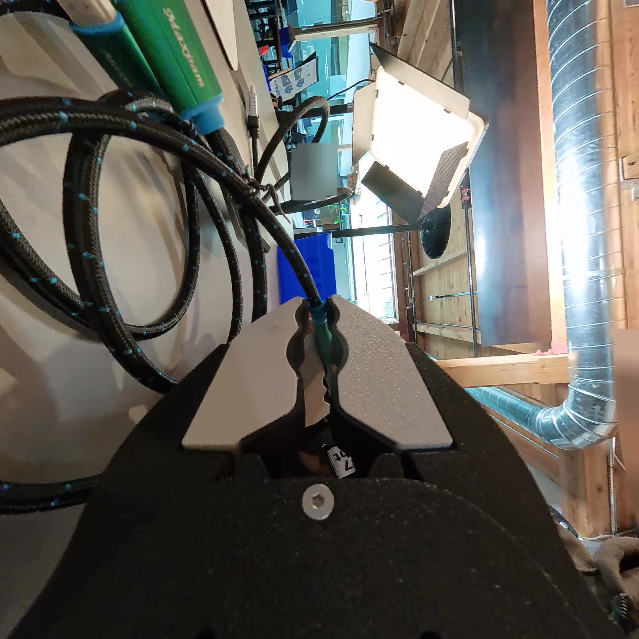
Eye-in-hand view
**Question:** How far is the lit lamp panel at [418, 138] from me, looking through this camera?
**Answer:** 59.5 centimeters

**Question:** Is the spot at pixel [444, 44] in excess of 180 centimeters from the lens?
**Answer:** Yes

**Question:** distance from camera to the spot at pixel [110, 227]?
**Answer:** 11.3 centimeters

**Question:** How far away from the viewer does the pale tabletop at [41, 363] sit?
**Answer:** 8.3 centimeters

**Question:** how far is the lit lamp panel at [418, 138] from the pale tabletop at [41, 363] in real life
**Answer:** 72.6 centimeters

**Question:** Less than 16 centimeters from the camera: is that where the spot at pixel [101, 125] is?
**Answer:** Yes

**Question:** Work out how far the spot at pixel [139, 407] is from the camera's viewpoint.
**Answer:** 12.2 centimeters

